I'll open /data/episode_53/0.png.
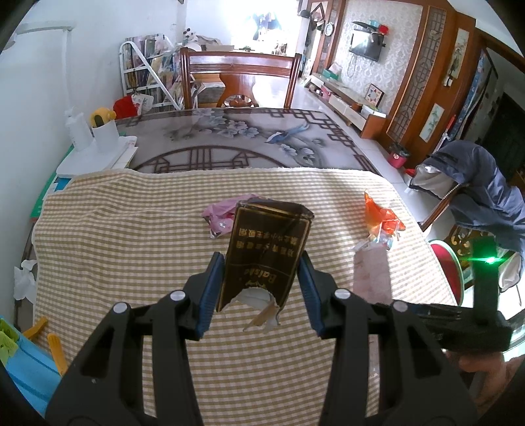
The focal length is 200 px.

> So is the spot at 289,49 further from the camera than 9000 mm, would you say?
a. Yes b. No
b
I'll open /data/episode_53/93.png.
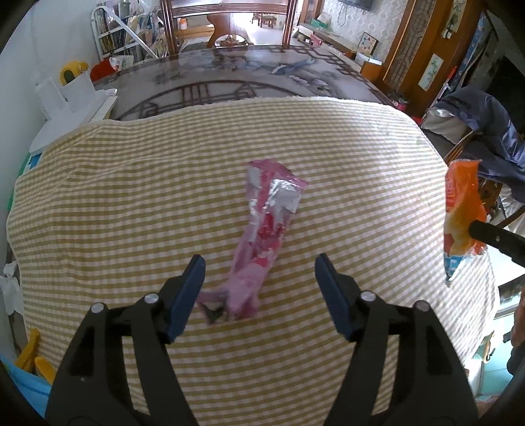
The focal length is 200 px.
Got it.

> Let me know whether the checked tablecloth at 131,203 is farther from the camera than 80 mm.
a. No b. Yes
b
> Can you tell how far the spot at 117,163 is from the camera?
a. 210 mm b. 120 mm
a
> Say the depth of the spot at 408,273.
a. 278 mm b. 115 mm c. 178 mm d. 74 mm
c
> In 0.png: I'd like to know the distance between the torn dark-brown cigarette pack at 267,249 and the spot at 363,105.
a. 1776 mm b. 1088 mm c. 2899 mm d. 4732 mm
c
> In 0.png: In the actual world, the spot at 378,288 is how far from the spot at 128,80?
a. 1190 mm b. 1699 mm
a
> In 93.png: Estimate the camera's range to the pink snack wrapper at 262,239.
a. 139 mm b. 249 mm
a
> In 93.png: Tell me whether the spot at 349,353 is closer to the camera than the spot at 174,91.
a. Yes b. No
a
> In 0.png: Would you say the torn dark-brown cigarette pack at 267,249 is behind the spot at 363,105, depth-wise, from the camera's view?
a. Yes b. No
b
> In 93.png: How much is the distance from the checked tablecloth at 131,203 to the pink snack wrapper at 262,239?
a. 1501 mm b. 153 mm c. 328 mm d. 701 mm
b
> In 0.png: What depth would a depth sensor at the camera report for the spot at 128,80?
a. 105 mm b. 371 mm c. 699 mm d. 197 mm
c
